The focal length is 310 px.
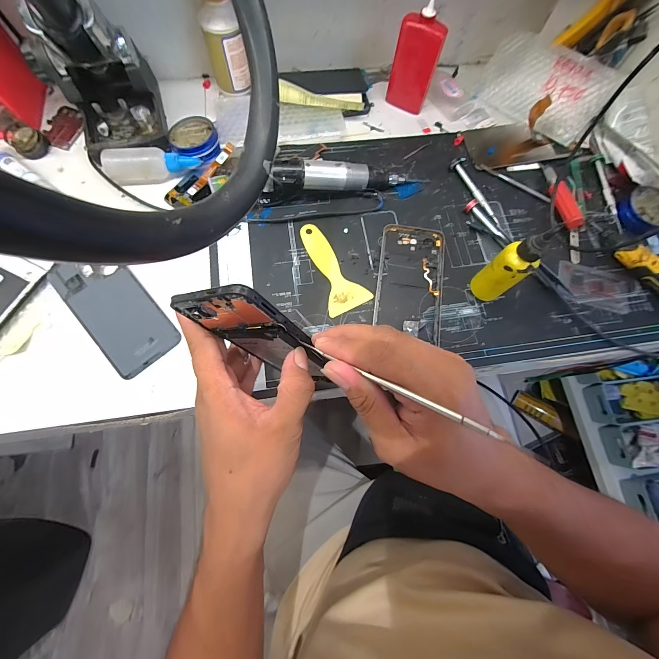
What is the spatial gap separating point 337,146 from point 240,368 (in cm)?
33.9

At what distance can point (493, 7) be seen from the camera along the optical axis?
41.7cm

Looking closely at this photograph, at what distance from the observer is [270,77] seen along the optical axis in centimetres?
16.2

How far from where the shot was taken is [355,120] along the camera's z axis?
441 mm

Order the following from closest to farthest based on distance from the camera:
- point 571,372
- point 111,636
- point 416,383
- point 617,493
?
1. point 416,383
2. point 571,372
3. point 617,493
4. point 111,636

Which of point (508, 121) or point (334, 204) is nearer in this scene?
point (334, 204)

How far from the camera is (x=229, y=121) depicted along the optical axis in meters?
0.411

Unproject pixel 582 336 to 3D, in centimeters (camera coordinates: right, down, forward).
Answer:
(29.8, 0.8, 36.0)

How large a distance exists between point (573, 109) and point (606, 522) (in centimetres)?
48.0

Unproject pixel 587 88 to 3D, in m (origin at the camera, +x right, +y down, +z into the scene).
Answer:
(0.328, -0.306, 0.390)

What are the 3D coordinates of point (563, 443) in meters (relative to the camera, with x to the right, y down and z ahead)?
(0.726, 0.353, 0.951)

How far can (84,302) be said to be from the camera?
345 millimetres

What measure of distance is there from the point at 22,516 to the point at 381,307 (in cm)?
129.6

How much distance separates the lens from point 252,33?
15.6 centimetres

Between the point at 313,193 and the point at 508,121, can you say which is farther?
the point at 508,121

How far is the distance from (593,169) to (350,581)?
0.594 m

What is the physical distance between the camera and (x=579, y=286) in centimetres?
37.4

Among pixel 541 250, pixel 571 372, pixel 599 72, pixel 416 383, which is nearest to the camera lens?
pixel 416 383

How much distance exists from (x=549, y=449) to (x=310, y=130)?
1.105 meters

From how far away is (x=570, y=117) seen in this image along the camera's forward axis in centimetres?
40.7

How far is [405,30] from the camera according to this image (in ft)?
1.212

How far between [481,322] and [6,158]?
609 mm

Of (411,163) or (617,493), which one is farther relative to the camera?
(617,493)
